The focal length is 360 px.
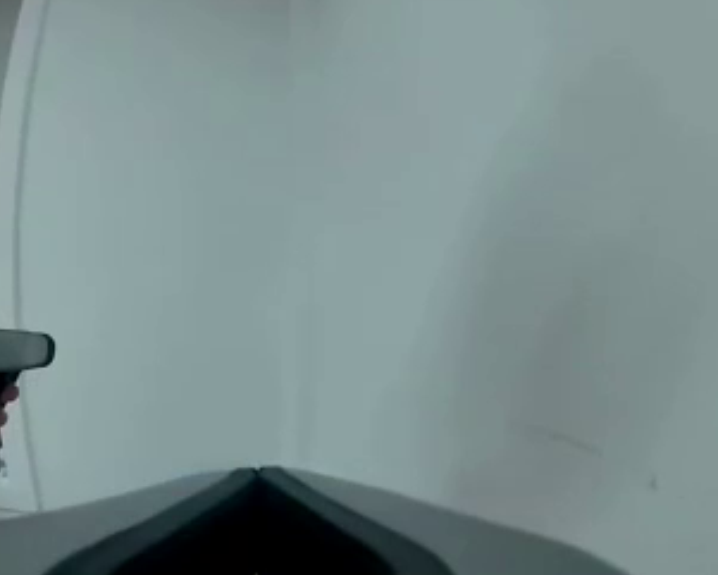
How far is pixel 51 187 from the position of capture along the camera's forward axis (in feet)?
2.656

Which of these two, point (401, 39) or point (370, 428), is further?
point (370, 428)

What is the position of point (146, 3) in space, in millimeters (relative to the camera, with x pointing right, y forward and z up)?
(-655, 901, 998)

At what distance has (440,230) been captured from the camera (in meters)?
0.585

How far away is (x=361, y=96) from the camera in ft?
2.588

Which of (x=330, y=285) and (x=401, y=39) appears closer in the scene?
(x=401, y=39)

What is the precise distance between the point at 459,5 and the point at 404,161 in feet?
0.904

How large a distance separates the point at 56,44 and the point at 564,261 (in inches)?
57.75

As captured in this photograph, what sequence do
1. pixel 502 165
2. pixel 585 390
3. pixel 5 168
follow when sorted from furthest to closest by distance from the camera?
pixel 5 168 → pixel 502 165 → pixel 585 390

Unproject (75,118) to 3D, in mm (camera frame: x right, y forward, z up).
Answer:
(-845, 830, 552)

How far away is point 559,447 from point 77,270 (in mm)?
1183

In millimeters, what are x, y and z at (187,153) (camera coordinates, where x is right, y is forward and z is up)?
(-513, 991, 426)

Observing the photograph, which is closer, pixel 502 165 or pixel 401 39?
pixel 502 165

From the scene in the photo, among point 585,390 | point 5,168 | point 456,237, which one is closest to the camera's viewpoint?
point 585,390

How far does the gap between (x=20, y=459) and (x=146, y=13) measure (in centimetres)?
159.7

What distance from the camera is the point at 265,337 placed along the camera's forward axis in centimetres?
111.6

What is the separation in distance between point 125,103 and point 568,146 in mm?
1157

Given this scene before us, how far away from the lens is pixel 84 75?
83.3cm

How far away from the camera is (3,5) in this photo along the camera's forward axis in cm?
77.5

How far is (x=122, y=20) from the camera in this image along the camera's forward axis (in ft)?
2.859

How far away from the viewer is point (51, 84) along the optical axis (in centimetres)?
78.5

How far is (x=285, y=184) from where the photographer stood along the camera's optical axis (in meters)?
1.127

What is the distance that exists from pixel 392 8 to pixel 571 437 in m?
0.782
